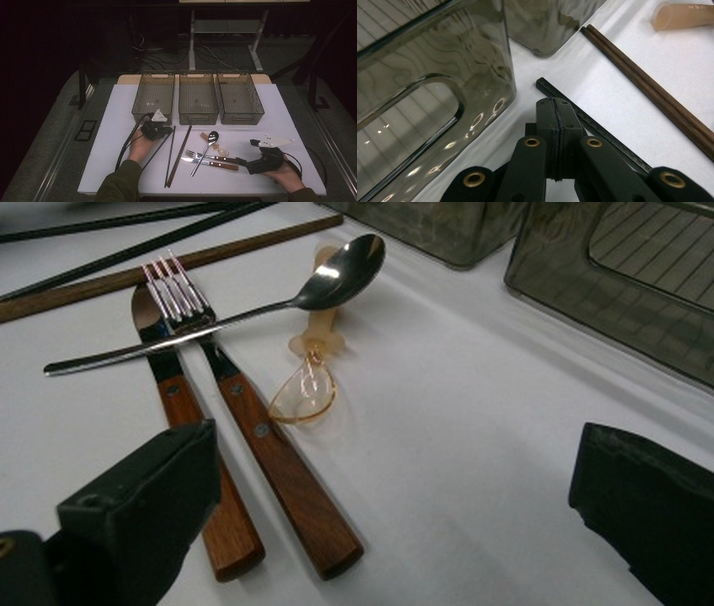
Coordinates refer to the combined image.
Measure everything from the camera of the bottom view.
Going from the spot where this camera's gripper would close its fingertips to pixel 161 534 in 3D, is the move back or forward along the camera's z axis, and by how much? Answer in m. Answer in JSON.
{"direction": "back", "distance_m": 0.048}

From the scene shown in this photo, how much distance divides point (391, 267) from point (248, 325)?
9.2 centimetres

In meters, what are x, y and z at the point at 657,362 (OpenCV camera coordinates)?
(0.135, -0.018, 0.163)

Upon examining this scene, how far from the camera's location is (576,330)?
7.01 inches

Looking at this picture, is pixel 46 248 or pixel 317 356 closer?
pixel 317 356

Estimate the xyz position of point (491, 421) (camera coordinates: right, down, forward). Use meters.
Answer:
(0.055, 0.007, 0.151)

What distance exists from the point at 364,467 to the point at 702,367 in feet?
0.48

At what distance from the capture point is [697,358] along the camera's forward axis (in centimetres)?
15.2

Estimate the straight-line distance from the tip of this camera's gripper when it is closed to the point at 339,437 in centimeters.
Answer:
4.3

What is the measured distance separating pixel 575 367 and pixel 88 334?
253mm

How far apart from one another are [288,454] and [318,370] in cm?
4.6

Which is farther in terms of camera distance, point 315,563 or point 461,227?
point 461,227

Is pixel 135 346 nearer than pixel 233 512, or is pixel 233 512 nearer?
pixel 233 512

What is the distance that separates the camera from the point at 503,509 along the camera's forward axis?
0.13 m

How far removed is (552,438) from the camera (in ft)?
0.47

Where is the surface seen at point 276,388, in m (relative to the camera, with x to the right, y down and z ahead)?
(-0.037, -0.007, 0.169)

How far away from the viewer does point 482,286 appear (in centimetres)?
20.3

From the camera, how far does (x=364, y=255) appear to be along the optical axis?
16.6cm

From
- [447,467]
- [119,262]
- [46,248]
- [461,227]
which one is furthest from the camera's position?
[46,248]

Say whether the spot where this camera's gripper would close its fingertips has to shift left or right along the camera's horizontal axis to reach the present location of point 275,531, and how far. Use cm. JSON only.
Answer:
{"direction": "left", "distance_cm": 3.8}

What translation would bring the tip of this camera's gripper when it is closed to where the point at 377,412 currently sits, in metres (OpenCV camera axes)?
(0.000, -0.003, 0.045)

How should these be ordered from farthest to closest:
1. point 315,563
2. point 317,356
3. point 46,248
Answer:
point 46,248 → point 317,356 → point 315,563

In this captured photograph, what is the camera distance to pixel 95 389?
0.18 m

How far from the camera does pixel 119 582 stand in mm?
56

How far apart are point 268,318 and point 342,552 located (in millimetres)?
132

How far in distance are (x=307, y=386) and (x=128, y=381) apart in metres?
0.09

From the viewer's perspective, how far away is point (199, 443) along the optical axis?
75mm
